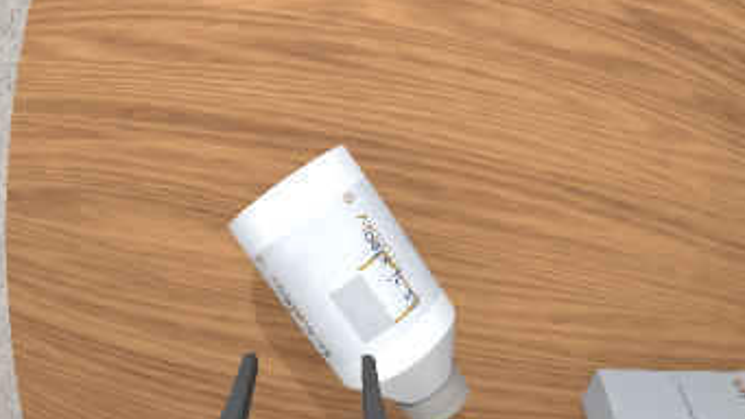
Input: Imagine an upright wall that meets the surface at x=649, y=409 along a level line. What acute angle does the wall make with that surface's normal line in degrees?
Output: 69 degrees.
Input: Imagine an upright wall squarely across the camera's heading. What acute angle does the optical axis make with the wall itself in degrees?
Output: 7 degrees.
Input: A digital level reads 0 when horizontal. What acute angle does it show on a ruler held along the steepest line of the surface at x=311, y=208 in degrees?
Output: 18 degrees.
